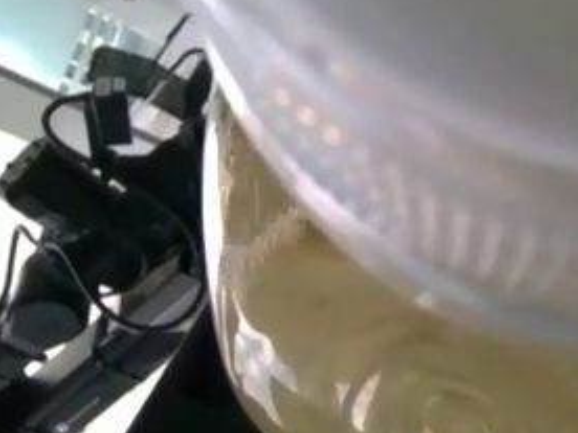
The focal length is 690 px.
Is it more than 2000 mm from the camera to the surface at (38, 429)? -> no
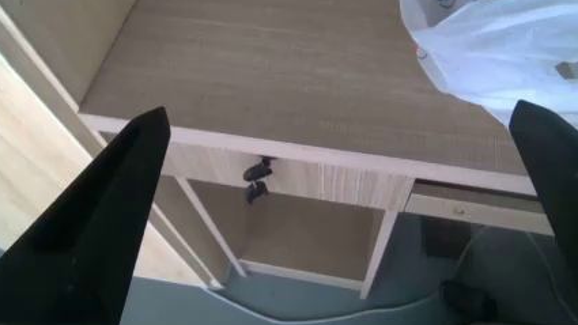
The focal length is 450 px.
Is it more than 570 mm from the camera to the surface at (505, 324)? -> yes
